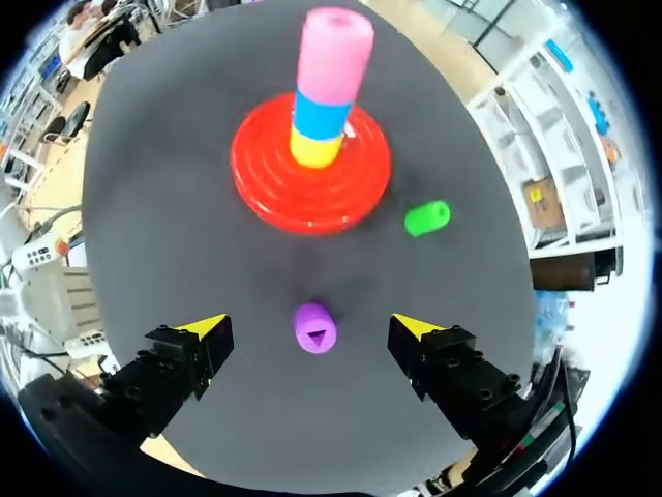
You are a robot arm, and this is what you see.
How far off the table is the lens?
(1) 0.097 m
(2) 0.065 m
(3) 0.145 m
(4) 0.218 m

(4)

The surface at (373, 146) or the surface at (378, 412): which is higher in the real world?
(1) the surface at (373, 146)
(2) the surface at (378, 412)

(1)

